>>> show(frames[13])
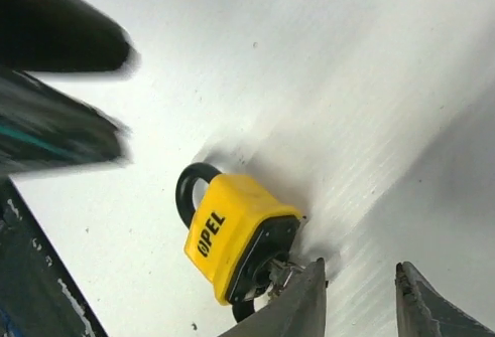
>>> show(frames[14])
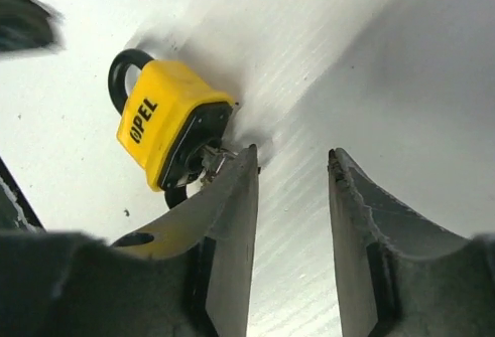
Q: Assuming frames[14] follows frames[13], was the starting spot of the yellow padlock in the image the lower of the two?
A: yes
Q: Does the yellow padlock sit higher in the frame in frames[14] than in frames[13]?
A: yes
